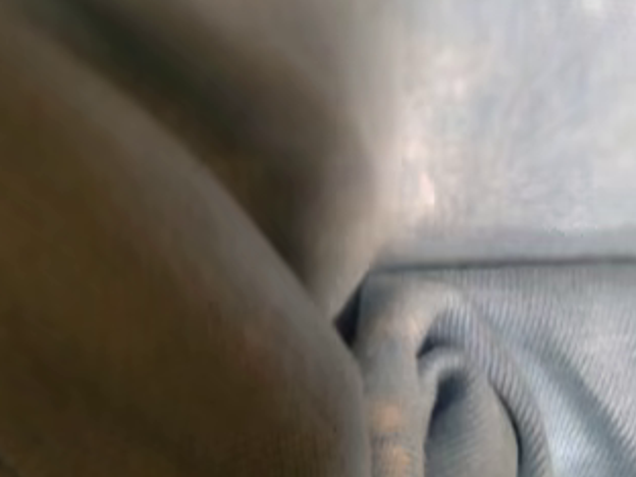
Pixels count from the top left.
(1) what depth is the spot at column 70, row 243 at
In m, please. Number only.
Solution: 0.089
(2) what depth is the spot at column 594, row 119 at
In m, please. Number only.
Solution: 0.093
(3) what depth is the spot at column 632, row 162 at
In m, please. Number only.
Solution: 0.096
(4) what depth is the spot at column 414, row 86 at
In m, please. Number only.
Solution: 0.091
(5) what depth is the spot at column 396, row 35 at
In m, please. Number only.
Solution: 0.088
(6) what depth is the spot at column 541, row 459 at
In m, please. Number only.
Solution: 0.110
